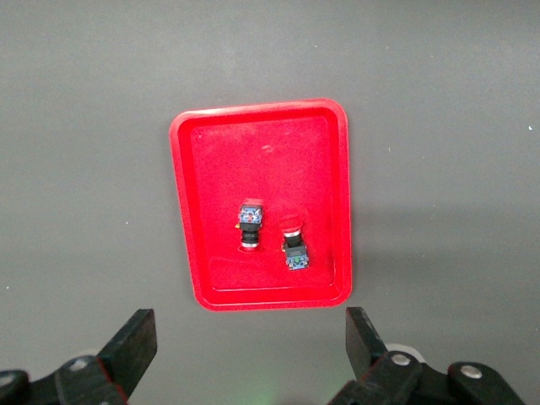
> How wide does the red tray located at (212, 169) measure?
26.9 centimeters
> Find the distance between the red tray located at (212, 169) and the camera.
52.7 centimeters
